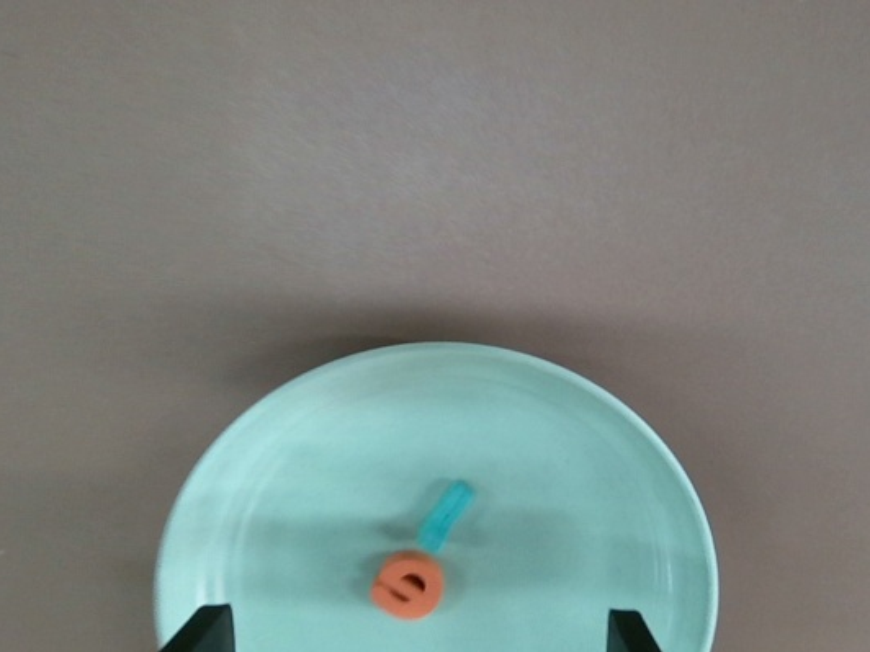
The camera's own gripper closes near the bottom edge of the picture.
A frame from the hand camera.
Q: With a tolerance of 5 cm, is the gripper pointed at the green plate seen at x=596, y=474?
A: No
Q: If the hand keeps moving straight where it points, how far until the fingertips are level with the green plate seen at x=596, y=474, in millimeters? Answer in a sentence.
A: Along the tool axis, the green plate seen at x=596, y=474 sits beyond the tool tip by 74 mm.
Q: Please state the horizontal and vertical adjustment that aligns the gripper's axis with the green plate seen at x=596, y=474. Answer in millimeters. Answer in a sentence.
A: The gripper should go 59 mm to the right and 22 mm up.
